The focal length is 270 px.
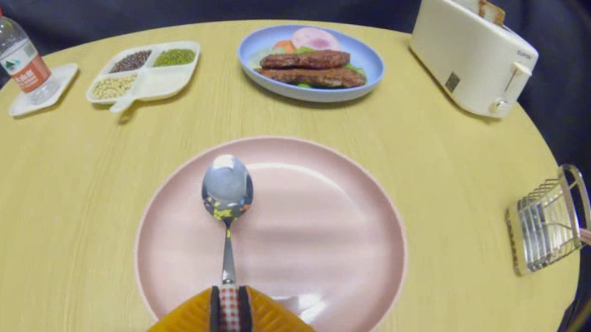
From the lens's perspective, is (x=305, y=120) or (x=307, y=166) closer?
(x=307, y=166)

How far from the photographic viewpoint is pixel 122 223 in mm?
194

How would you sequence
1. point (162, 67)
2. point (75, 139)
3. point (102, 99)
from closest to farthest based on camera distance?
point (75, 139) < point (102, 99) < point (162, 67)

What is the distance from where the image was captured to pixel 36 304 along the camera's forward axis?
0.385ft

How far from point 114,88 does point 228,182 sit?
10.45 inches

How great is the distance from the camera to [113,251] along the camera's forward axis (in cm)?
17.5

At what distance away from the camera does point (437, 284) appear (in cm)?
19.4

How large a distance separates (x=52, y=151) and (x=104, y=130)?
81 mm

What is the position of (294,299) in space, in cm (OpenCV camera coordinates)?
(0.4, 11.0, 17.3)

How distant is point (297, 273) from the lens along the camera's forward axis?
18.6 cm

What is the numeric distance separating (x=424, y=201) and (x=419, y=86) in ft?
0.784

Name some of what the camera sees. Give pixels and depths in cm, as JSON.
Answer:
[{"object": "spoon", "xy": [227, 203], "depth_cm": 17.5}, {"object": "table", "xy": [47, 203], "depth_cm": 18.8}, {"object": "pink plate", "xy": [331, 236], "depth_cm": 20.9}]

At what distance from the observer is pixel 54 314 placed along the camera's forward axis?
0.120 metres

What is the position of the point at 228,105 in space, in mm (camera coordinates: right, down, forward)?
(-77, -84, 307)

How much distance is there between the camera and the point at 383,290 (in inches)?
6.95

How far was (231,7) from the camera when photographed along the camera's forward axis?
517 mm

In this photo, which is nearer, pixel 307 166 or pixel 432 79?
pixel 307 166

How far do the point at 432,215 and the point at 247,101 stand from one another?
25.5cm
